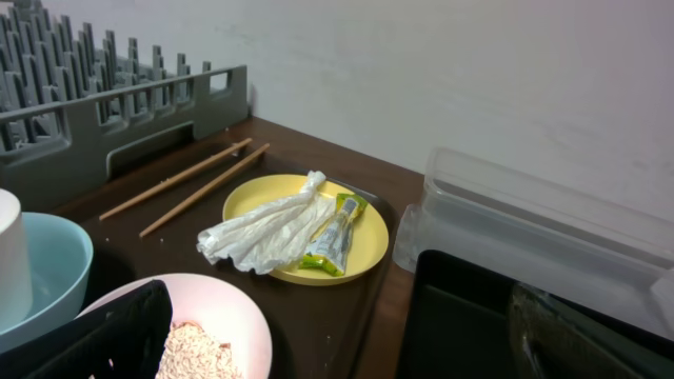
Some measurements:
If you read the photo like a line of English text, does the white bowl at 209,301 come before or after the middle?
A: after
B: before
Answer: B
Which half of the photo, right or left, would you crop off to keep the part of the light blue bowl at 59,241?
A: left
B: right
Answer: B
